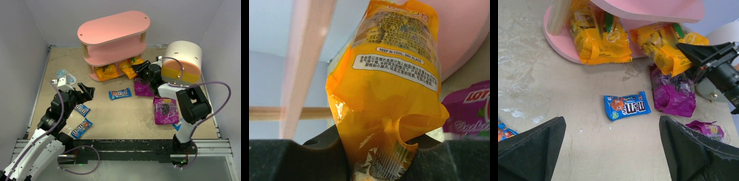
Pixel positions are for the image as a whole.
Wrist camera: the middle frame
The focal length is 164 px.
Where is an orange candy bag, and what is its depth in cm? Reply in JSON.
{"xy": [393, 83], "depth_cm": 7.6}
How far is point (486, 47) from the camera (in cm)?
18.8
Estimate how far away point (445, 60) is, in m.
0.202
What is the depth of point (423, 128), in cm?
8.1
